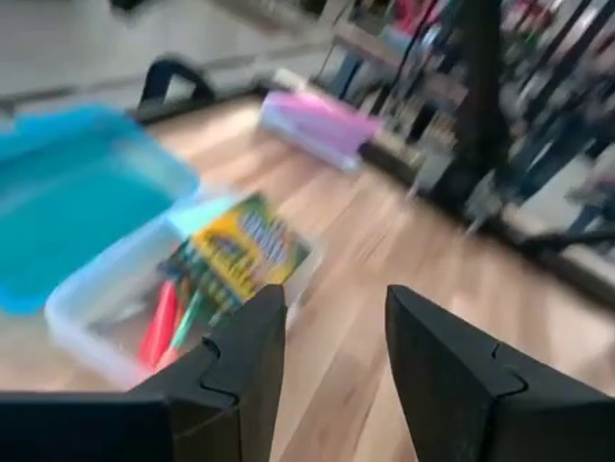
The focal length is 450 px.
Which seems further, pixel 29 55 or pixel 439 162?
pixel 29 55

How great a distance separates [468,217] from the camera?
26.82 inches

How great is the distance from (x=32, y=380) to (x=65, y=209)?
0.510ft

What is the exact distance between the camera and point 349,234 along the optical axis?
0.519 metres

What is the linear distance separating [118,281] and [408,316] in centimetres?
30.1

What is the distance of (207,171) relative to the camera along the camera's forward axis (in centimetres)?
50.4

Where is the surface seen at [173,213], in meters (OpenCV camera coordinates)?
(-0.110, -0.014, 0.364)

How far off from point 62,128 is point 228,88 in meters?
0.317

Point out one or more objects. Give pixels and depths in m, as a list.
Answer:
- wooden table [382,239]: 0.544 m

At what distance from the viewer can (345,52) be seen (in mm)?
1708

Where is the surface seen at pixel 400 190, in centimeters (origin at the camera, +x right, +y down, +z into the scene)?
(14.2, -6.2, 68.4)

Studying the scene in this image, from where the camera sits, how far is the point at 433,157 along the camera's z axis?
71.4 cm

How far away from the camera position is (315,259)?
40.1 centimetres

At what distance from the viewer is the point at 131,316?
12.49 inches

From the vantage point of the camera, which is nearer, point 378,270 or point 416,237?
point 378,270

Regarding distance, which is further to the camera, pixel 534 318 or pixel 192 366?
pixel 534 318

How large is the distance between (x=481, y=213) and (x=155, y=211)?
1.599ft

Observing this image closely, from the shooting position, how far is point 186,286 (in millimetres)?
321
